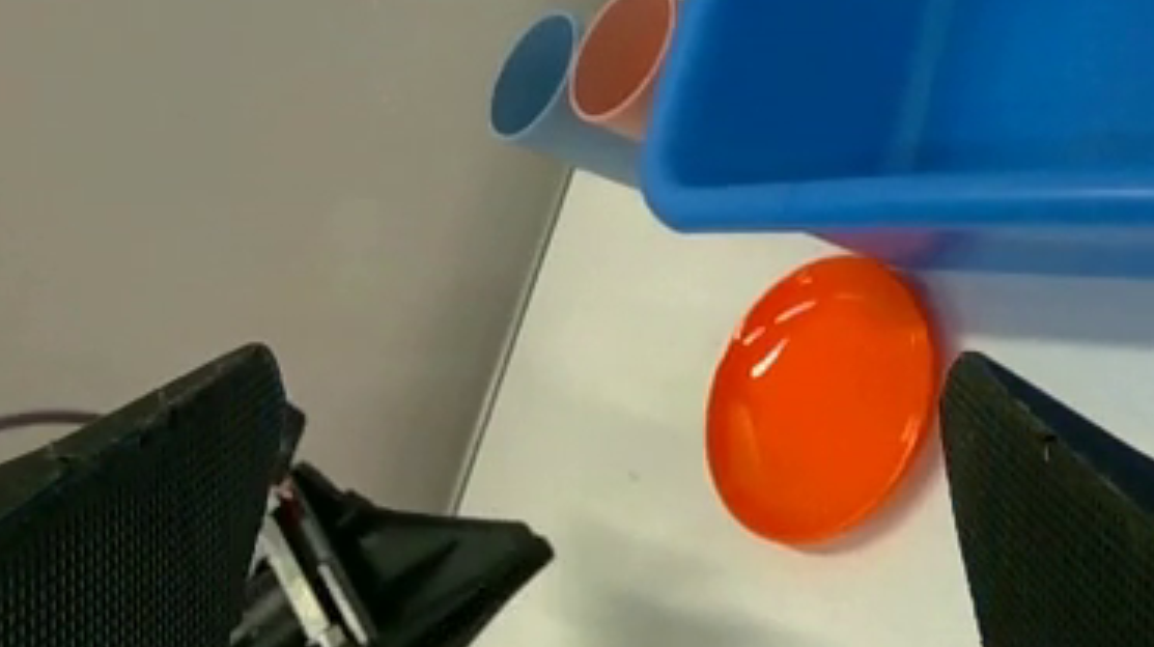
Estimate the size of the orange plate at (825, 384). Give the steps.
True size ≈ 14.8 cm
Edges: (759, 534), (883, 269)
Size in pixels = sqrt((883 - 759)^2 + (534 - 269)^2) = 293 px
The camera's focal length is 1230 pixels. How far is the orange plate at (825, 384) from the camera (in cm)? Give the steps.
Depth = focal length * true size / size in pixels = 1230 * 14.8 / 293 = 62.1 cm
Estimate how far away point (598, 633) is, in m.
0.70
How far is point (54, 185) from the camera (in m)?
0.75
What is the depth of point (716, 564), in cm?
65.0
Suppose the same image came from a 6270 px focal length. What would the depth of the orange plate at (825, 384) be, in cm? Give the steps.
Depth = focal length * true size / size in pixels = 6270 * 14.8 / 293 = 316.7 cm
